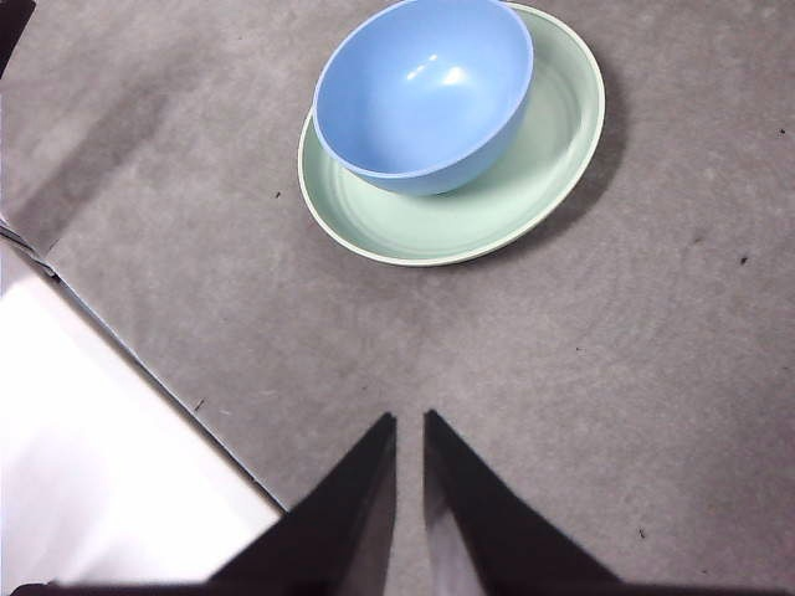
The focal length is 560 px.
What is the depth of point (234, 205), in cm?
42.2
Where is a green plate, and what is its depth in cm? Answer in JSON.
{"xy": [462, 224], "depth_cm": 34.7}
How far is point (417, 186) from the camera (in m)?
0.320
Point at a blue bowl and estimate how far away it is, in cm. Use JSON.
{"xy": [420, 96], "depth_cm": 38.5}
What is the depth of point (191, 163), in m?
0.454
